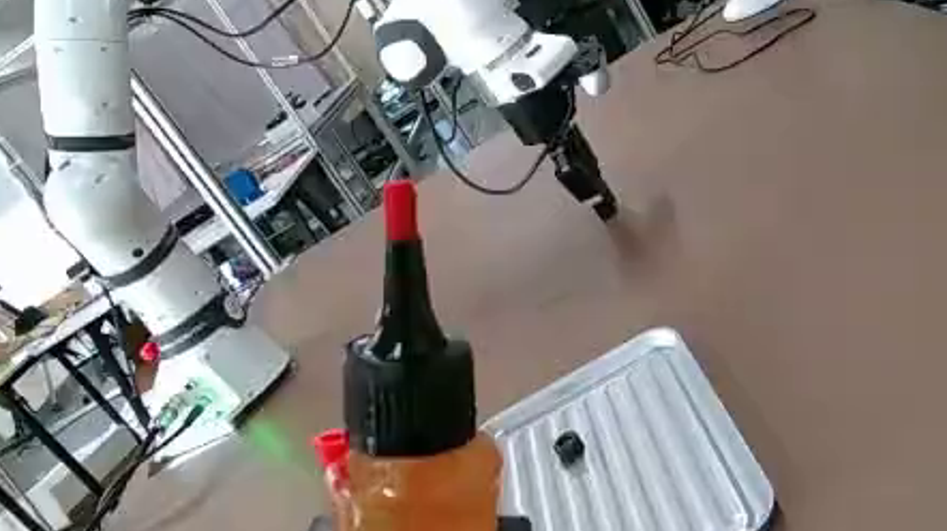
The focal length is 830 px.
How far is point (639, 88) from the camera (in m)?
1.376
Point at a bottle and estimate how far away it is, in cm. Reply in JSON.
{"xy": [414, 472], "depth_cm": 12.6}
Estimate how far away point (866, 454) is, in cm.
47.3
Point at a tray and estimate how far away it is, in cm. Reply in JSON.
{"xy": [667, 491], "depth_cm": 53.2}
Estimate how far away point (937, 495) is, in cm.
42.6
